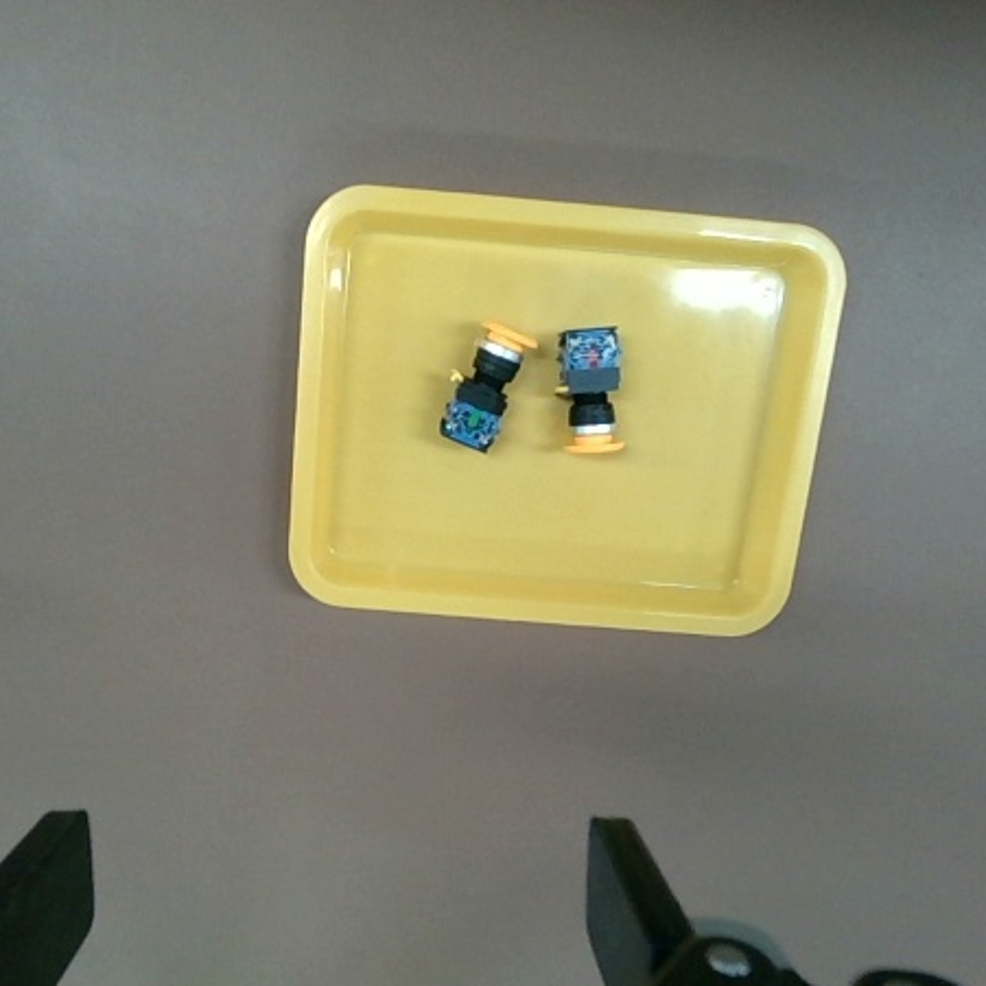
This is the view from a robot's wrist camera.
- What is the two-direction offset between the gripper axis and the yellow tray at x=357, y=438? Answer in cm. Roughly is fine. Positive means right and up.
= -2, 7
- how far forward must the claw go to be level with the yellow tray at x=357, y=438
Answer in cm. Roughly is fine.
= 41
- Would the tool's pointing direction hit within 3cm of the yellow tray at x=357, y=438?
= Nope.
